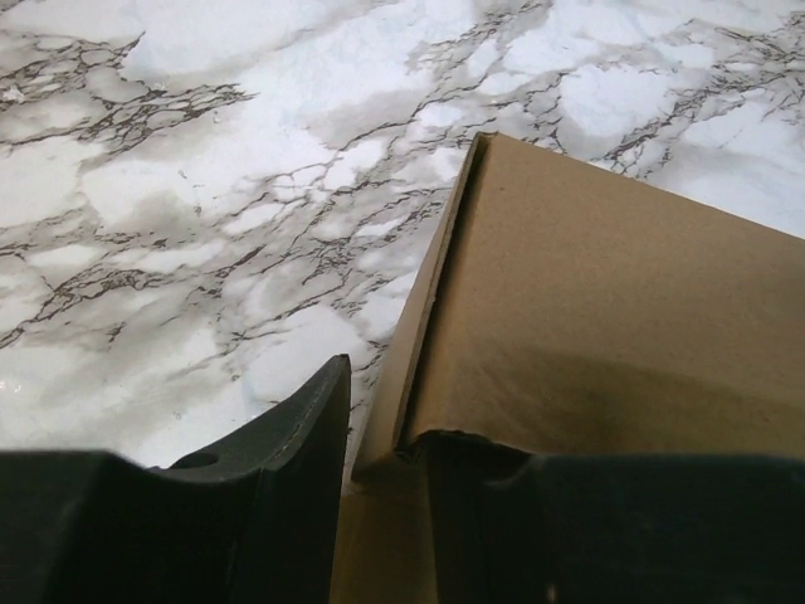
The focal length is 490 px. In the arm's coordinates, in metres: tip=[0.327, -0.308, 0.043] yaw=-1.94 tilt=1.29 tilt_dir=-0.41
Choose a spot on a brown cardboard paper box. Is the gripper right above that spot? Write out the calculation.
Brown cardboard paper box: at (591, 311)
Going straight down, the gripper lands at: (384, 370)
Gap right in the image: about 0.022 m
Gap up in the image: about -0.015 m (as if seen from straight overhead; perspective puts the point's pixel above the landing spot)
Image right, in the arm's axes = (cos(yaw), sin(yaw)) = (cos(-1.94), sin(-1.94)) = (-0.361, -0.933)
Image up, in the arm's axes = (-sin(yaw), cos(yaw)) = (0.933, -0.361)
Move = gap right * image right + gap up * image up = 0.022 * (-0.361, -0.933) + (-0.015) * (0.933, -0.361) = (-0.022, -0.015) m
New position = tip + move = (0.327, -0.308) + (-0.022, -0.015) = (0.305, -0.323) m
Distance to move = sqrt((-0.022)^2 + (-0.015)^2) = 0.027 m
Lined up (within 0.02 m)? 0.027 >= 0.02, so no
